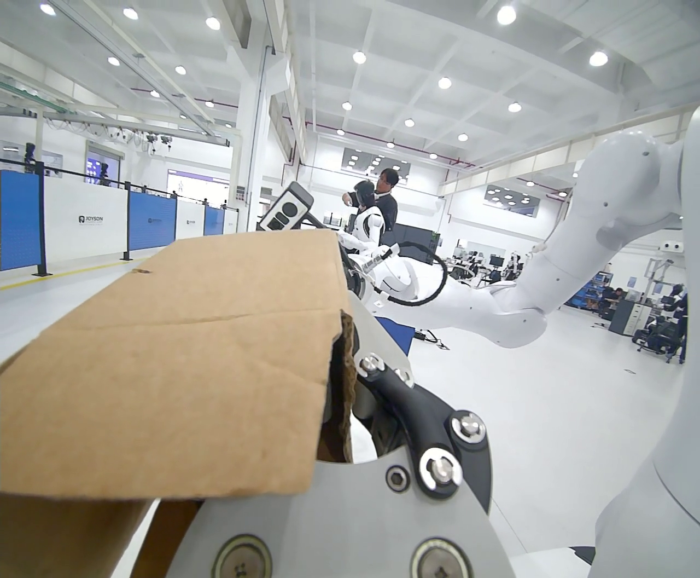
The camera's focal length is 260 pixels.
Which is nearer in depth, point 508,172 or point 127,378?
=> point 127,378
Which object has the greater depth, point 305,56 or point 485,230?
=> point 485,230
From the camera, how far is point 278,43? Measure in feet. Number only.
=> 15.8
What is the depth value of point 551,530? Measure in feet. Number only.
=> 3.5
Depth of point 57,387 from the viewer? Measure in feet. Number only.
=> 0.2
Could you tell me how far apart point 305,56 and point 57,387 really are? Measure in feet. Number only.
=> 24.6
